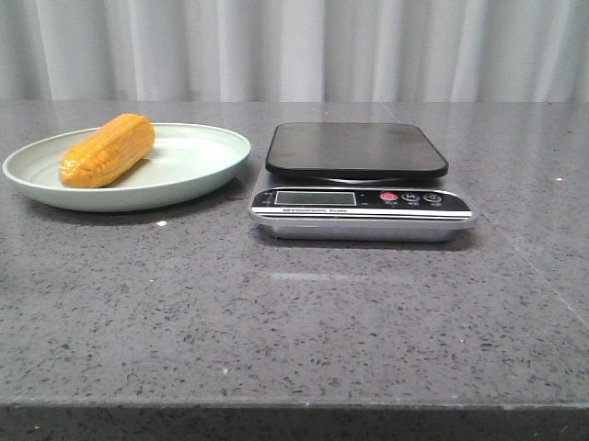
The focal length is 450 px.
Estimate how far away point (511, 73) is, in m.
0.805
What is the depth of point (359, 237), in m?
0.287
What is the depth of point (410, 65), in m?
0.793
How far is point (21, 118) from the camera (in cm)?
80.8
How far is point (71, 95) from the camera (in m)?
0.768
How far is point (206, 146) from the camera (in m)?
0.466
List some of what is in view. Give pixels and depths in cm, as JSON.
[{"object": "white curtain", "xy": [52, 51], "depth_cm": 73.7}]
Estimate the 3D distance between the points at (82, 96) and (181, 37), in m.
0.200
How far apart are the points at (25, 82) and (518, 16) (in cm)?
87.2
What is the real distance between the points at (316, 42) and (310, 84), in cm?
6.6
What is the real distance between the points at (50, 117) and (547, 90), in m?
0.895
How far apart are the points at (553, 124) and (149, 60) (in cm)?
69.1
